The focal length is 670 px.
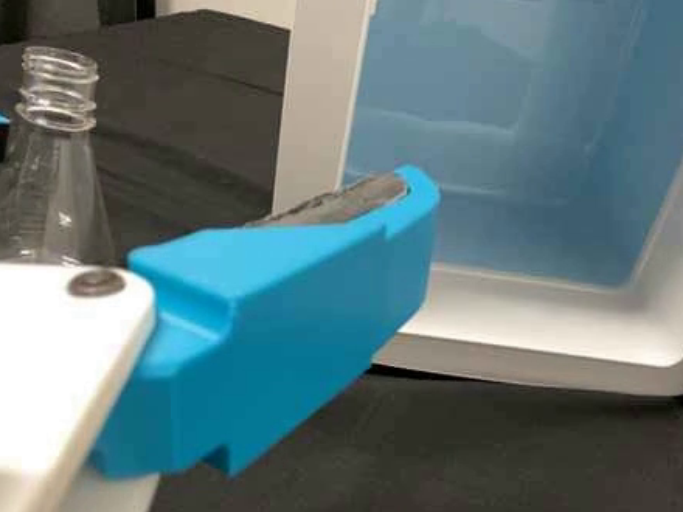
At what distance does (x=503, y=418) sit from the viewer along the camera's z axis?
1.215 ft

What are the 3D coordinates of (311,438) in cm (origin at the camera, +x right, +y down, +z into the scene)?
(-1.5, 9.3, 34.1)

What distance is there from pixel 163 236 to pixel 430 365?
0.224 metres

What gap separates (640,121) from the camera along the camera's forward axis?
1.506 ft

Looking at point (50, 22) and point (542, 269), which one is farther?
point (50, 22)

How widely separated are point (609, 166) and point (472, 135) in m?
0.100

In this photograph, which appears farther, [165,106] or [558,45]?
[165,106]

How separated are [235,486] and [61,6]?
890 mm

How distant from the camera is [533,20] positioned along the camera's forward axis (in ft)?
1.534

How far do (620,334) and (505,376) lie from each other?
0.255 feet

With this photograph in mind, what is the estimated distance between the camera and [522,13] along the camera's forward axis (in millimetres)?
465

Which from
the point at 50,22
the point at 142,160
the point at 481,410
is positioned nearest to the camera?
the point at 481,410

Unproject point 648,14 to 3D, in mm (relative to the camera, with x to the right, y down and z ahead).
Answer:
(202, -158, 461)

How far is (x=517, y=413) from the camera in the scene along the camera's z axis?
1.231ft

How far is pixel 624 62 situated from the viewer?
0.480 m

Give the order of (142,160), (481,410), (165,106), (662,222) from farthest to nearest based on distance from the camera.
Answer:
(165,106)
(142,160)
(662,222)
(481,410)

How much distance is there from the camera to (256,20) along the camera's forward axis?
1058 mm

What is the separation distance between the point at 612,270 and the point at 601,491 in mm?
173

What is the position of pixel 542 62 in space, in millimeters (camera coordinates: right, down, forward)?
(140, -134, 482)

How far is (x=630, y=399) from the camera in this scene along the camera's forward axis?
1.305ft

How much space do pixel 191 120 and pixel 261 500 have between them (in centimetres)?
47.2

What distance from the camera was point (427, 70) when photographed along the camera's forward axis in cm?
48.4

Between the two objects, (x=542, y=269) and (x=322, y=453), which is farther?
(x=542, y=269)
